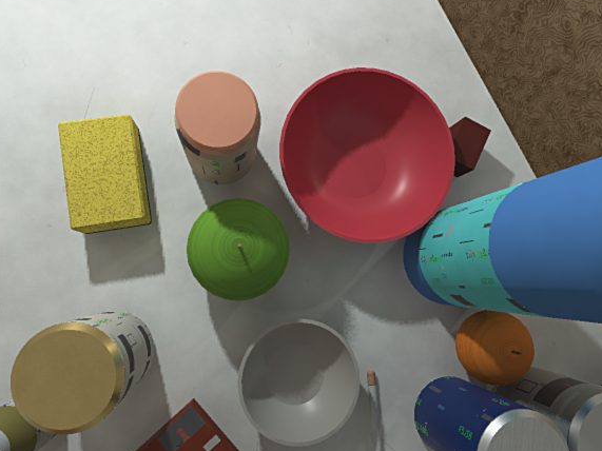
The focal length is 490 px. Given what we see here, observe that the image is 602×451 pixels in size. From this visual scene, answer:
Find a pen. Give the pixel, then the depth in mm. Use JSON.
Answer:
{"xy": [376, 437], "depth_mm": 428}

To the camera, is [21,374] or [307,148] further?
[307,148]

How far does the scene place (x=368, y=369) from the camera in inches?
17.34

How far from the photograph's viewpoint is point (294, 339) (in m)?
0.427

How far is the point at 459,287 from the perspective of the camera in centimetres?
36.1

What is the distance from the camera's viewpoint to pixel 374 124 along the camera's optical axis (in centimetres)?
45.8

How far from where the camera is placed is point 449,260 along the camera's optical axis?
359 millimetres

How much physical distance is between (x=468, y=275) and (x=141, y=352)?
24.0 centimetres

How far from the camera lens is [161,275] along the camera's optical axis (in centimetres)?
42.5

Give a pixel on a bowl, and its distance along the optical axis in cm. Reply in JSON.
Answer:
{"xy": [367, 155], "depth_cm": 45.8}

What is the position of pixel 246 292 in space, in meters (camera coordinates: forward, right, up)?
(0.374, -0.042, -0.051)

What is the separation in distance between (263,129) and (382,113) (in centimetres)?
11.1

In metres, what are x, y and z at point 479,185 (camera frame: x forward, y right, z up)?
(0.474, 0.172, 0.038)

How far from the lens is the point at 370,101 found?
1.465 feet

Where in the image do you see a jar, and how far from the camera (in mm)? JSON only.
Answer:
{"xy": [218, 125], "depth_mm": 329}

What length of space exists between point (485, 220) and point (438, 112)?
5.59 inches

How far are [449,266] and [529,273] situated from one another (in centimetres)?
9.4

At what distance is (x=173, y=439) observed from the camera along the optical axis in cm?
38.6
